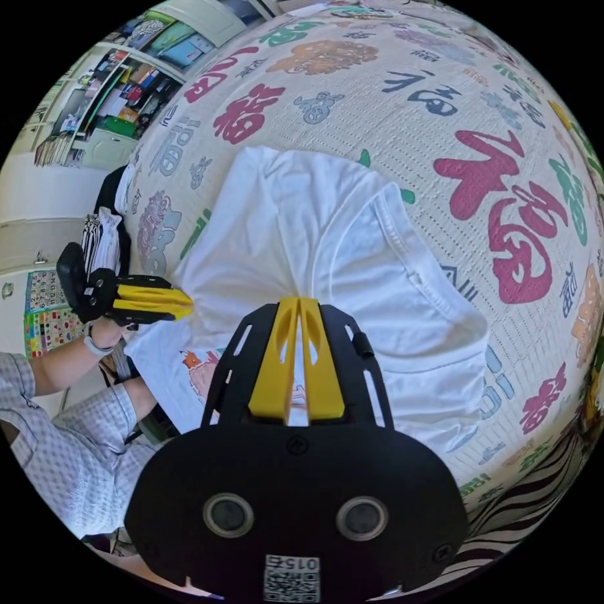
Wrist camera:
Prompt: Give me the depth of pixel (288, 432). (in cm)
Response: roughly 5 cm

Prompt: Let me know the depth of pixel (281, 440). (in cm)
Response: roughly 5 cm

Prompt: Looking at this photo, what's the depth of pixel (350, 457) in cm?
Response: roughly 4 cm

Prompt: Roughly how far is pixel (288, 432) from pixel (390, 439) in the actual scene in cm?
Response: roughly 3 cm

